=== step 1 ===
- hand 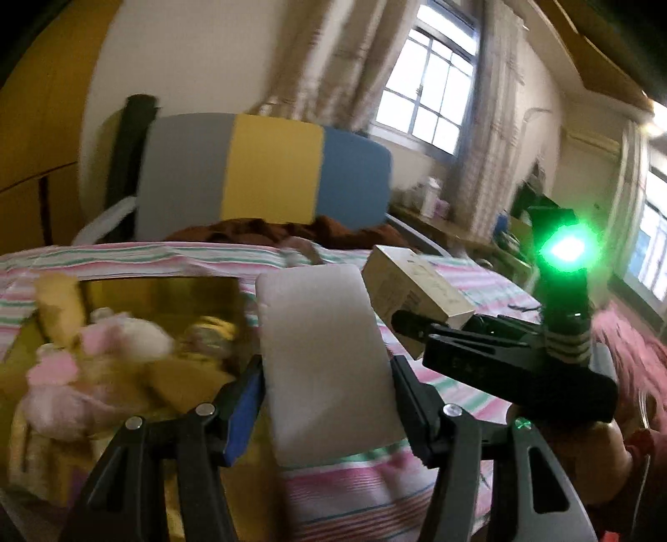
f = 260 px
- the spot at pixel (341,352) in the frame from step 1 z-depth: 11.2 centimeters.
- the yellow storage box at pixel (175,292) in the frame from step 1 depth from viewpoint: 27.0 centimeters.
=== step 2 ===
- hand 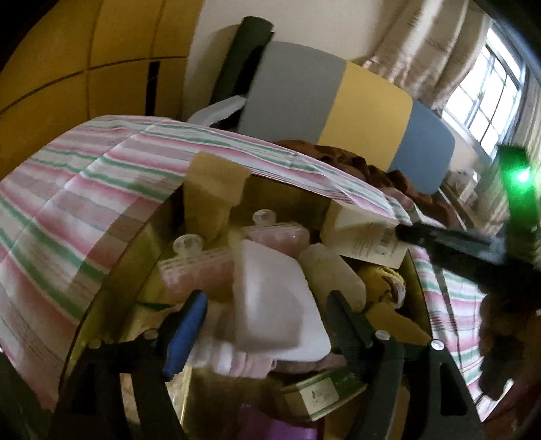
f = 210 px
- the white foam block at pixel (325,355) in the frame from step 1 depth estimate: 11.1 centimeters.
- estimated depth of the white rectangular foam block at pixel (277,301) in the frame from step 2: 11.8 centimeters.
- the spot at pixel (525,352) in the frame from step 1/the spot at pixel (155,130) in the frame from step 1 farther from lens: The spot at pixel (155,130) in the frame from step 1.
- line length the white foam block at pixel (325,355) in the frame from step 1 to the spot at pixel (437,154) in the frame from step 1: 186.6 centimeters.
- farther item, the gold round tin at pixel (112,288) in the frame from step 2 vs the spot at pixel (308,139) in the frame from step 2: The spot at pixel (308,139) in the frame from step 2.
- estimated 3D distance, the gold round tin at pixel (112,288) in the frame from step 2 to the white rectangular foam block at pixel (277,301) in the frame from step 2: 11.3 centimeters.
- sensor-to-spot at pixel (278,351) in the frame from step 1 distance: 11.0 centimeters.
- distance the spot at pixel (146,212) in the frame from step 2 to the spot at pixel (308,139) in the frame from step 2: 82.7 centimeters.
